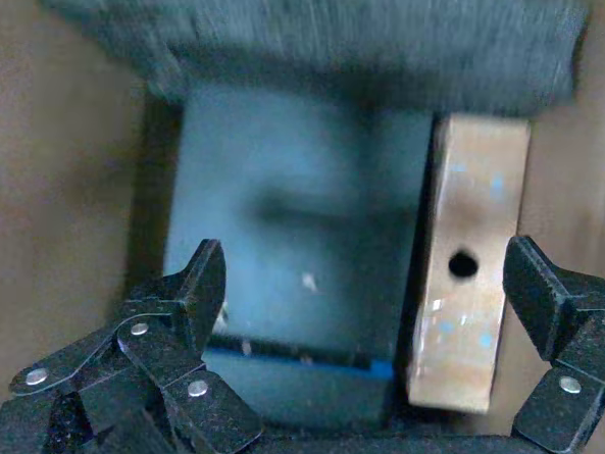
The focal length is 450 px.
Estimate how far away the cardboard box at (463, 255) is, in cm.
28.6
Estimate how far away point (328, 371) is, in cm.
29.8
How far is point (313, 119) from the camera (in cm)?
30.4
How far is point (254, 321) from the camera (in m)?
0.308
